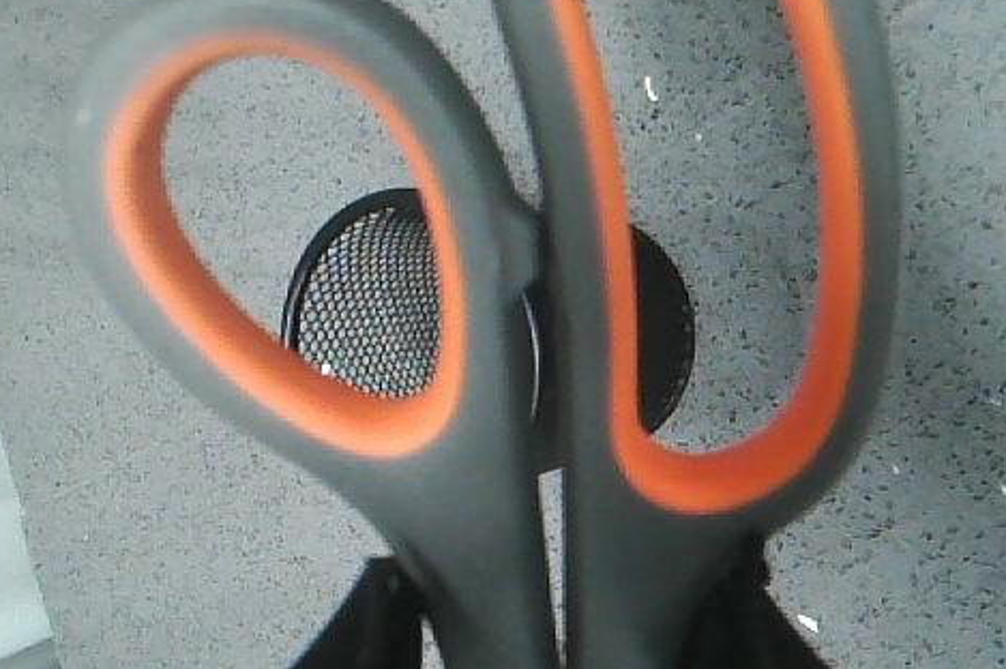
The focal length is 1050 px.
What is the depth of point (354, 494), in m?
0.111
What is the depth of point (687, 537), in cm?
11.1
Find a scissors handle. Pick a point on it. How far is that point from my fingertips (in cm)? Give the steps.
Where the fingertips would meet: at (559, 641), depth ≈ 11.6 cm
Scissors handle: at (436, 468), depth ≈ 10.9 cm
Forward = object depth − fingertip depth = 10.9 − 11.6 = -0.7 cm
Right of the fingertips ≈ -1.3 cm
Down from the fingertips ≈ -2.0 cm
Total distance = √(forward² + right² + down²) = √((-0.7)² + (-1.3)² + (-2.0)²) = 2.5 cm
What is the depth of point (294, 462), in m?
0.113
